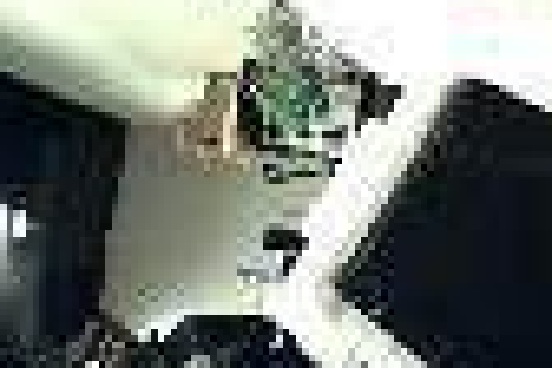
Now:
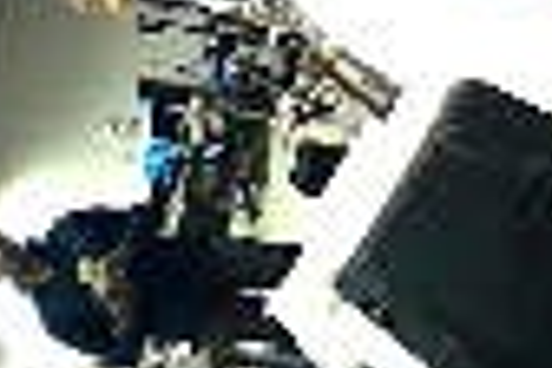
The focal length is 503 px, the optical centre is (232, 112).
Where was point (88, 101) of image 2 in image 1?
[219, 252]
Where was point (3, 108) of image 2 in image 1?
[137, 257]
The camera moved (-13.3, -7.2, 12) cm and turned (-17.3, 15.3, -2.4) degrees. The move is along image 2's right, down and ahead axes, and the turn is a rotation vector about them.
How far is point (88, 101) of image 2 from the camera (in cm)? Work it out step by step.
Same point in image 1: (219, 252)
Lens distortion: small
With the camera's turn undone = (219, 252) rotated by (17.3, -15.3, 2.4) degrees = (80, 95)
Shift in x = 80 − 88 = -8 px, too small to triangulate
Depth by eye ≈ 647.6 cm
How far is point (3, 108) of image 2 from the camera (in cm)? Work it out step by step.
Same point in image 1: (137, 257)
Lens distortion: too large to triangulate
Depth by eye ≈ 637.0 cm
